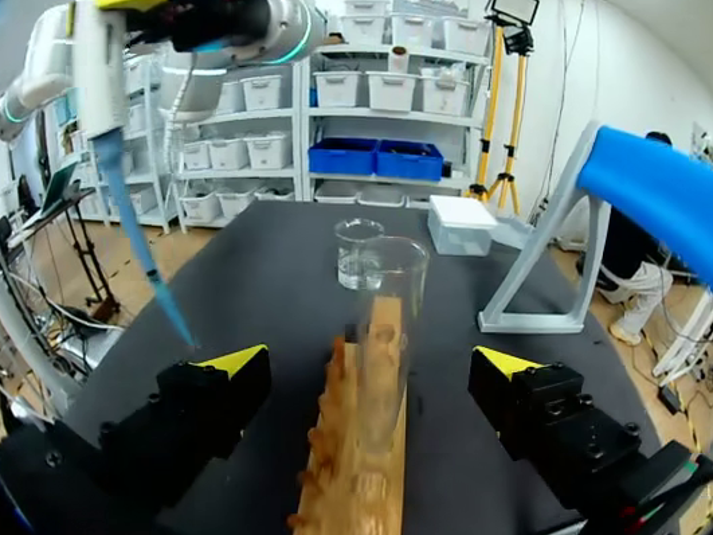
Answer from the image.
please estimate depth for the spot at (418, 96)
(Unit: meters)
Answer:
Approximately 1.506 meters.
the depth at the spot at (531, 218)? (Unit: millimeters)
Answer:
Approximately 2218 millimeters.
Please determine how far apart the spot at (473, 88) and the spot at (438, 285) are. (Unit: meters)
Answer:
Approximately 1.956 meters.
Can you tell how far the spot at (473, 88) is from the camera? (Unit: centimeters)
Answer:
Approximately 164.3 centimeters.
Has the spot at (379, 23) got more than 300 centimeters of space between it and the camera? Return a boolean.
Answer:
False
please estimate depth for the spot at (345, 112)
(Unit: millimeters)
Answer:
Approximately 1547 millimeters.
